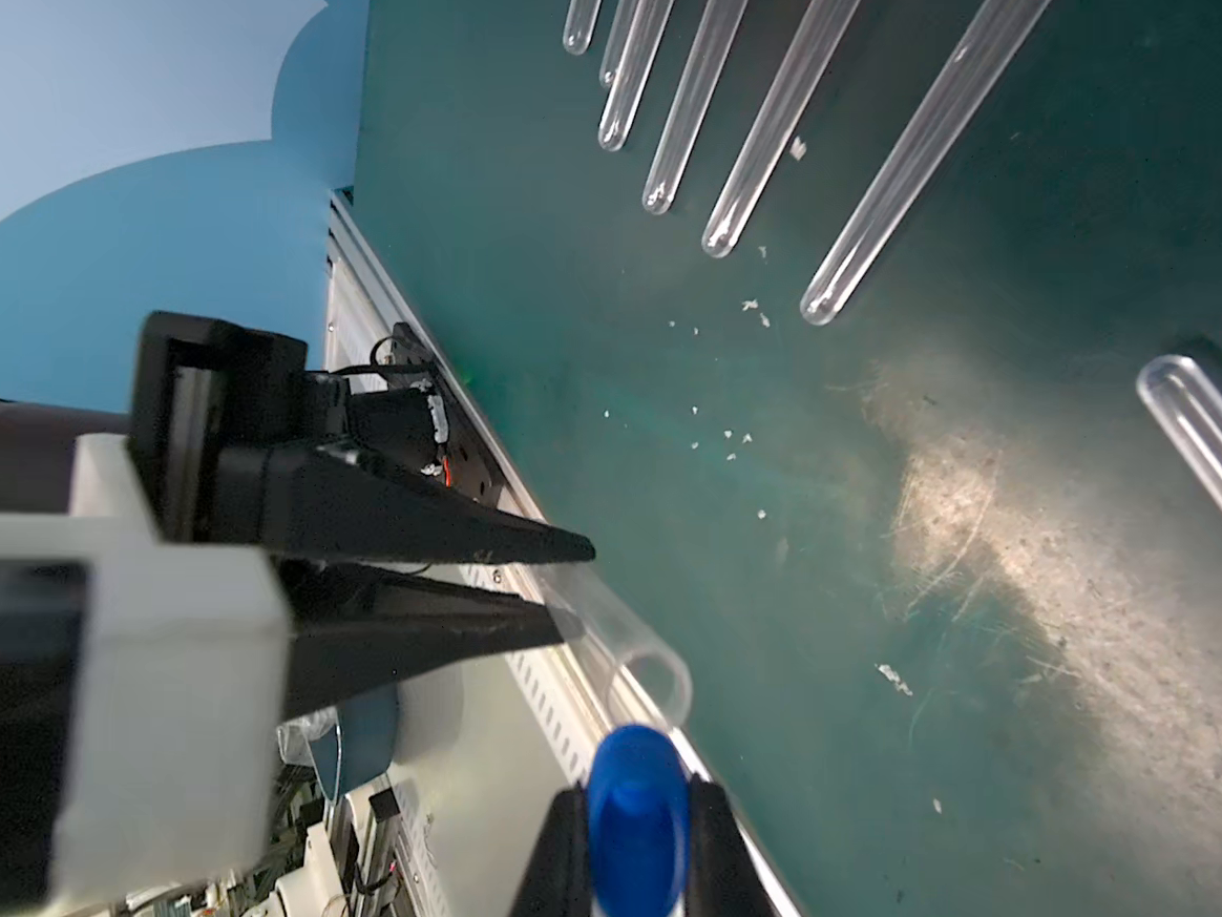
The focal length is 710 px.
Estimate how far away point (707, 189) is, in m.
0.311
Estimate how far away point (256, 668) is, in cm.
7.5
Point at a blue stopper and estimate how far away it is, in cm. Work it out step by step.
Location: (639, 817)
Endpoints: (588, 830), (688, 826)
Span in pixels = sqrt((688 - 588)^2 + (830 - 826)^2) = 100 px
Actual span: about 1.2 cm
Depth = focal length * actual span / span in pixels = 710 * 1.2 / 100 = 8.5 cm
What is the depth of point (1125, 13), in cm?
18.5
